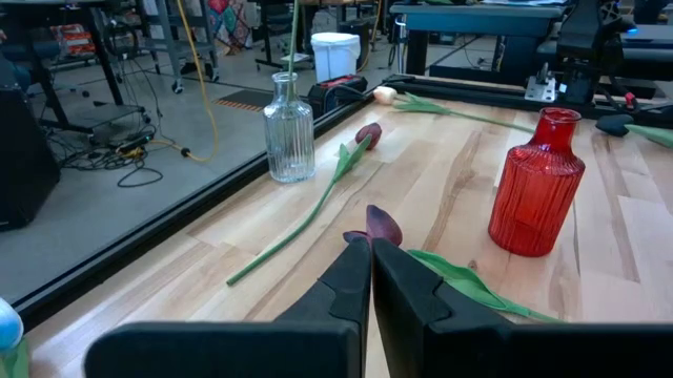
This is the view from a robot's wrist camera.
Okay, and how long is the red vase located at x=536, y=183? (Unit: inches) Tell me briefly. The estimate for the length of the red vase located at x=536, y=183 is 5.2 inches.
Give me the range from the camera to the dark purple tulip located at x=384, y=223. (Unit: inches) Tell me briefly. The z-distance from the camera to the dark purple tulip located at x=384, y=223 is 11.9 inches.
